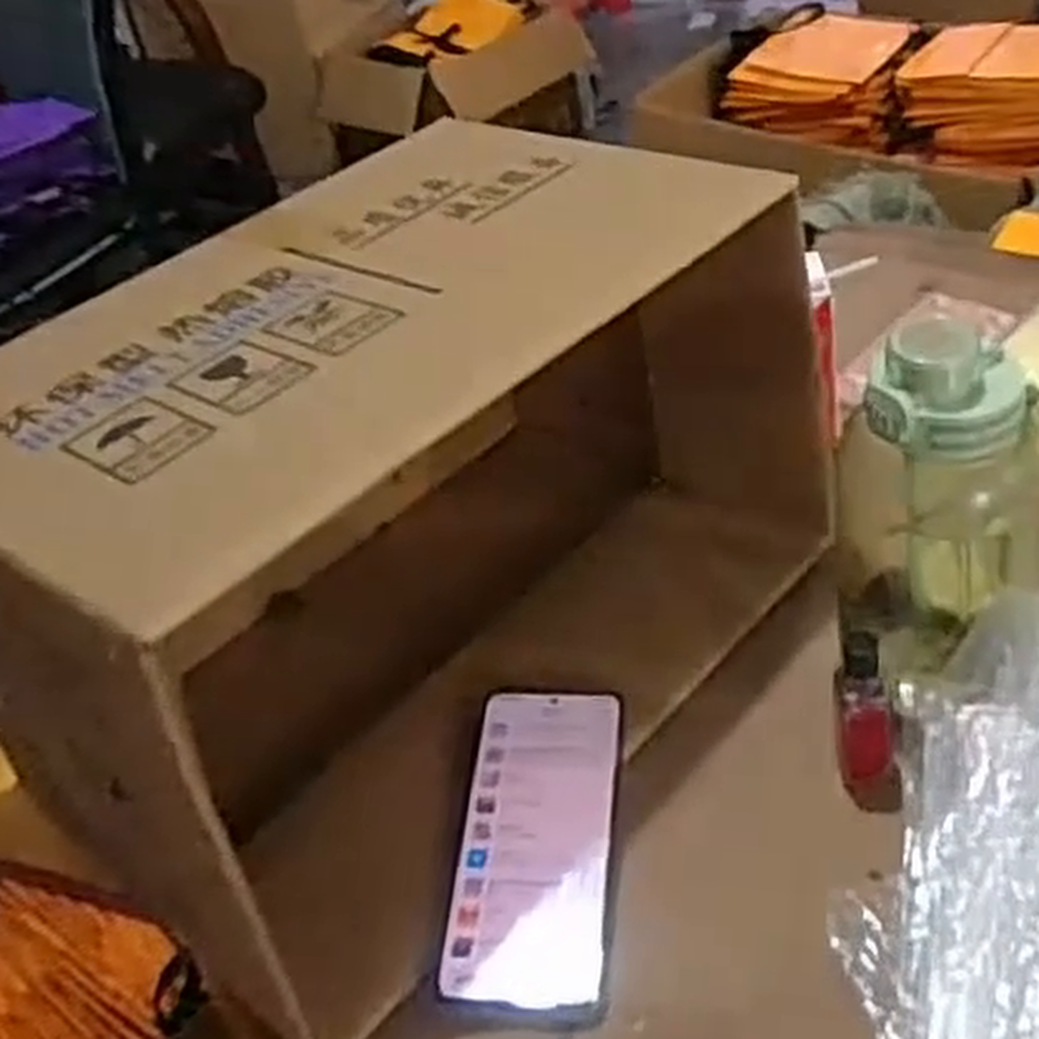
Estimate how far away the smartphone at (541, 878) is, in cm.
61.6
